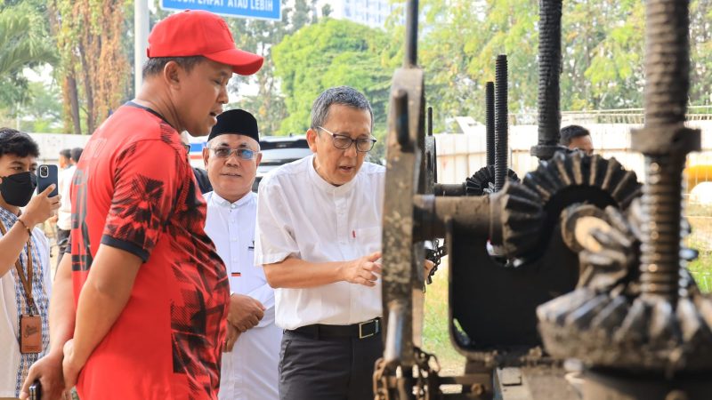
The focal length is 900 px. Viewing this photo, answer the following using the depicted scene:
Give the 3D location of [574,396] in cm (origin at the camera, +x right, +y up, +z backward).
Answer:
(34, -31, -142)

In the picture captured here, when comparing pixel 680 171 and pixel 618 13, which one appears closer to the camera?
pixel 680 171

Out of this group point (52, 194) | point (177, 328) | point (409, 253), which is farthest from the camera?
point (52, 194)

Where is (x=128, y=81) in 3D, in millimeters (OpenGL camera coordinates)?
(-9506, 4967, -37594)

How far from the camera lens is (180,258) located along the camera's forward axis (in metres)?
2.41

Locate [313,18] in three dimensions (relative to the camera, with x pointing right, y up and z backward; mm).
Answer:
(-2519, 10847, -53594)

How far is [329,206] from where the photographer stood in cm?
332

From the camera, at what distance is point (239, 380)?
3.74 meters

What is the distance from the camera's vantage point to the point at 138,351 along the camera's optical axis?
7.73 ft

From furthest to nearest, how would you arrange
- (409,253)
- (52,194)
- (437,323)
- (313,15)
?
(313,15) > (437,323) > (52,194) > (409,253)

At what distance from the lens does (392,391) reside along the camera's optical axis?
4.77 ft

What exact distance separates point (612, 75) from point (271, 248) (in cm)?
2153

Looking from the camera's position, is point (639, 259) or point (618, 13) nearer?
point (639, 259)

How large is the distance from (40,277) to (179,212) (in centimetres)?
212

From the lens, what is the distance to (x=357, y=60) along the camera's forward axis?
40.1 m

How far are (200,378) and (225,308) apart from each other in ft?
0.68

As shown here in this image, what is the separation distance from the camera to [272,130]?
46469mm

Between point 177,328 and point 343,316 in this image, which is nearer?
point 177,328

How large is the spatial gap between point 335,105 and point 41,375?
4.68 ft

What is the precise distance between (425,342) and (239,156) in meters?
4.53

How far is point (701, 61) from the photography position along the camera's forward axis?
20.0m

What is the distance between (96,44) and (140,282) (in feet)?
117

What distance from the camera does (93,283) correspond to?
89.8 inches
